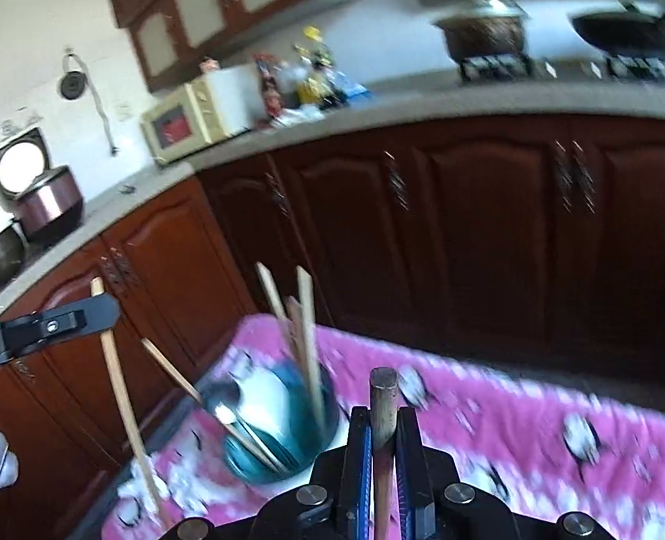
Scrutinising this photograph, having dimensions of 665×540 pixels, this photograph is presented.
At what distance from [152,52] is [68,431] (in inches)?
63.81

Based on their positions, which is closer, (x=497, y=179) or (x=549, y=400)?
(x=549, y=400)

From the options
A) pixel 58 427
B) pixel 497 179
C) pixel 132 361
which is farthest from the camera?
pixel 132 361

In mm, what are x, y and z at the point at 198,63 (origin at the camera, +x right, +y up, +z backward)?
(-605, 928, -1450)

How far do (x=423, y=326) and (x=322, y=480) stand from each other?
3.670 ft

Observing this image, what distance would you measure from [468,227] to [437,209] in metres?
0.09

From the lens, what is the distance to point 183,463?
0.43 m

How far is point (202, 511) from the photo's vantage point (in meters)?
0.37

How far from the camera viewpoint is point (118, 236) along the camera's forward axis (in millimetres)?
1103

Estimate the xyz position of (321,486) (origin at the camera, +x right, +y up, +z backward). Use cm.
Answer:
(-0.3, -4.9, -7.8)

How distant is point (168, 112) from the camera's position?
1.47m

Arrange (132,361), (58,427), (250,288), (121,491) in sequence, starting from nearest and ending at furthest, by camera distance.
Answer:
(121,491)
(58,427)
(132,361)
(250,288)

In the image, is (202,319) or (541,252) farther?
(202,319)

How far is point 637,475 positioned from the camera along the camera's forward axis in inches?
8.68

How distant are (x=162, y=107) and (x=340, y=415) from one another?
5.329 ft

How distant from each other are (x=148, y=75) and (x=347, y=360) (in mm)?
1821

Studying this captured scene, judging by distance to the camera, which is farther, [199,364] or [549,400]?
[199,364]

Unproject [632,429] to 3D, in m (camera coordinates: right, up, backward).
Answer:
(0.268, -0.135, -0.243)

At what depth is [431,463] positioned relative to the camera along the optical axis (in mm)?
85

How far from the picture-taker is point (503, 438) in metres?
0.32

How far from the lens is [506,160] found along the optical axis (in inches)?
29.18

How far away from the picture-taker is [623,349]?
78.0cm

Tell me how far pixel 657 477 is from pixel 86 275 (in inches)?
52.74
